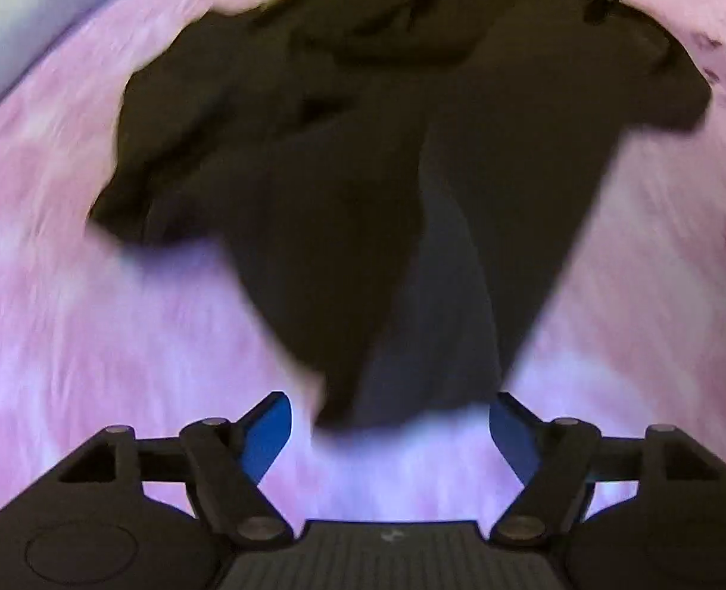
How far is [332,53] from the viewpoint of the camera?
332 millimetres

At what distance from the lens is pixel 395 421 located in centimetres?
23.9

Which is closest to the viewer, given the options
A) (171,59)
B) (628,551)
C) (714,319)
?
(628,551)

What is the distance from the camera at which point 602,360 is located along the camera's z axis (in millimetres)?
238

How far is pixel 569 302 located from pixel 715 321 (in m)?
0.114

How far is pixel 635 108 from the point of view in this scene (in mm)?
288

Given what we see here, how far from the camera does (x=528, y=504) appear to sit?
0.217 ft

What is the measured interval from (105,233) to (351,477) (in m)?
0.249

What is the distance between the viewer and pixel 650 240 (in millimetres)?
257

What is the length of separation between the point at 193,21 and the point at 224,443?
433mm

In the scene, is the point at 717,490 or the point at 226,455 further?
the point at 226,455

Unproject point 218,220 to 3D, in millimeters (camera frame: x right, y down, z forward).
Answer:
(-96, -49, 284)

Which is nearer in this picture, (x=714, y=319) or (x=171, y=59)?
(x=714, y=319)

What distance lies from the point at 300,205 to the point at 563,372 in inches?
7.44

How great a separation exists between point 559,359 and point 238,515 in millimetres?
224

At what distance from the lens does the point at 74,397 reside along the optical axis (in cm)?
25.9

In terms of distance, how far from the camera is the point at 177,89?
0.329 metres

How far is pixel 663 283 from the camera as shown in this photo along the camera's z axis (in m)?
0.246

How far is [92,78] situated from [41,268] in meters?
0.210

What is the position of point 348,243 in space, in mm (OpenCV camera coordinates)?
(-9, -30, 263)

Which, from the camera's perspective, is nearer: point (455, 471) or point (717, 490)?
point (717, 490)

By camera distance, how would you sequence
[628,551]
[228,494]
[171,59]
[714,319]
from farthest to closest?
[171,59]
[714,319]
[228,494]
[628,551]

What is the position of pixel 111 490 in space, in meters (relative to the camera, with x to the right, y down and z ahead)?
(-0.046, 0.035, 0.066)
